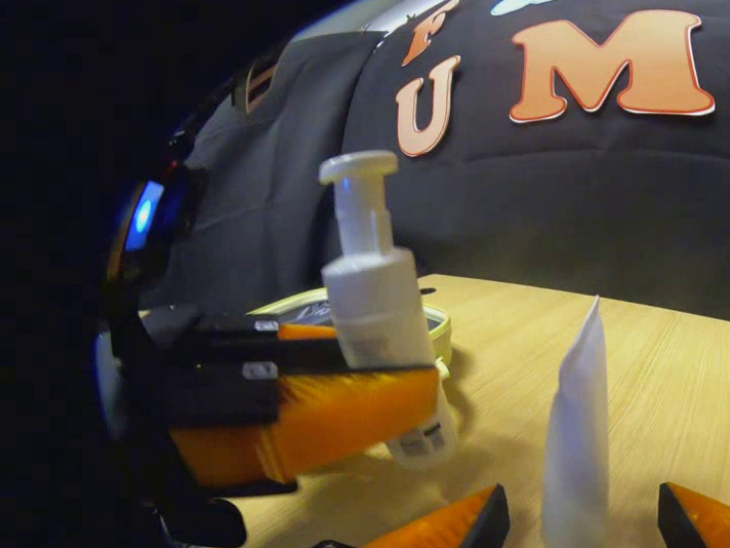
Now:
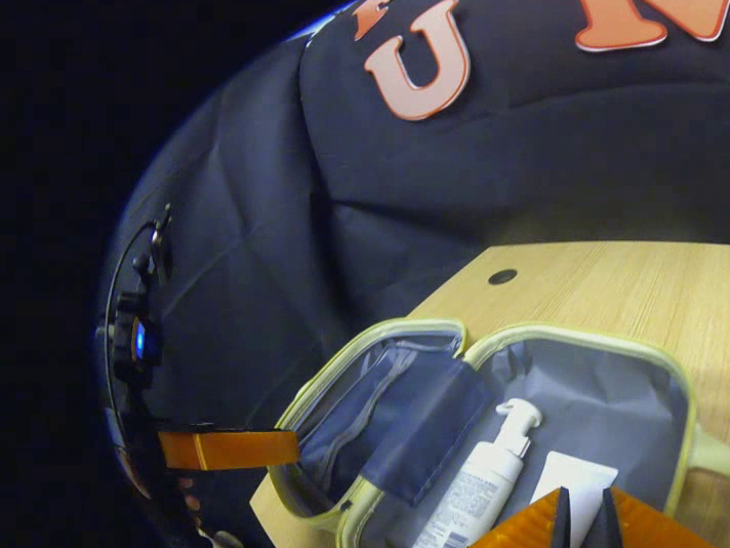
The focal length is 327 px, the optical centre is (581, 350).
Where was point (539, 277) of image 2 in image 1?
[444, 292]
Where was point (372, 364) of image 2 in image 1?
[309, 314]
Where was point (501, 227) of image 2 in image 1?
[443, 258]
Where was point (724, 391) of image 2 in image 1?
[497, 369]
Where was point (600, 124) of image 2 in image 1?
[513, 182]
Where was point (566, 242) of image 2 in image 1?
[482, 275]
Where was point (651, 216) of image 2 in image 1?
[538, 259]
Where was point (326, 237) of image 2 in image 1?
[325, 230]
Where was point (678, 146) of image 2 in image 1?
[560, 202]
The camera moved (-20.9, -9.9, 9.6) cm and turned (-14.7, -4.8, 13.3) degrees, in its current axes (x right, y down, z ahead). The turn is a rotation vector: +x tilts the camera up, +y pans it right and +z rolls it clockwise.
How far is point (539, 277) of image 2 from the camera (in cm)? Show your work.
Same point in image 1: (444, 292)
Lens distortion: too large to triangulate
Estimated depth ≈ 51.3 cm
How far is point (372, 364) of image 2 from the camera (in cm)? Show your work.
Same point in image 1: (309, 314)
Lens distortion: too large to triangulate
Estimated depth ≈ 37.5 cm
